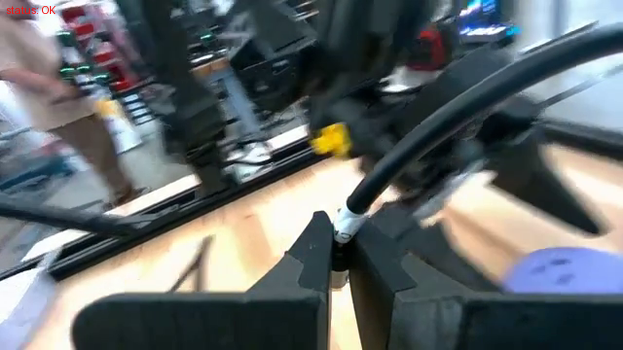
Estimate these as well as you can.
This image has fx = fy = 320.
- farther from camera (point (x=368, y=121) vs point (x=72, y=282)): Point (x=72, y=282).
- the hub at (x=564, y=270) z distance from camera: 0.192 m.
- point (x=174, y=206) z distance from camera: 0.474 m.
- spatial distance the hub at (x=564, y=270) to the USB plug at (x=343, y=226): 0.187 m.
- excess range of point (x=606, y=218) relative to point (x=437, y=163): 0.046 m.
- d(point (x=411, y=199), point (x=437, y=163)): 0.029 m.
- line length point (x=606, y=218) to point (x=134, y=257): 0.510 m.
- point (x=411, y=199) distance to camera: 0.198 m.
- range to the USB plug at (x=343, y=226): 0.086 m.
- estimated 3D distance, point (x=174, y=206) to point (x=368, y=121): 0.360 m.
